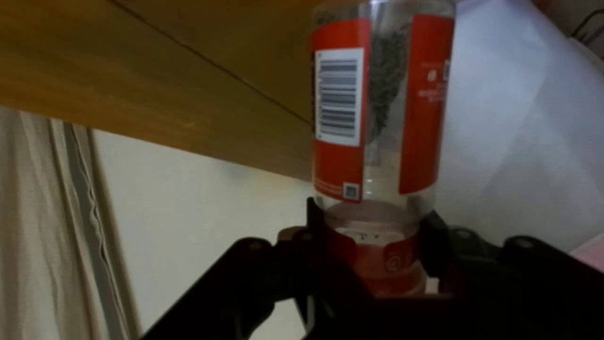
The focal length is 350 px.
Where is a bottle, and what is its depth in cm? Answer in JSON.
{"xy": [382, 39], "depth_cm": 11.1}
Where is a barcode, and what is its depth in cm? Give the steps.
Position in the image: (338, 63)
Opposite edges: (339, 49), (339, 144)
Size in the image = 144 - 49 = 95 px
True size: about 3.3 cm
Depth = focal length * true size / size in the image = 350 * 3.3 / 95 = 12.2 cm
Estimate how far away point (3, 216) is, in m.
0.58
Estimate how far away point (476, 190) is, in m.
0.19
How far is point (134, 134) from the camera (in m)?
0.23
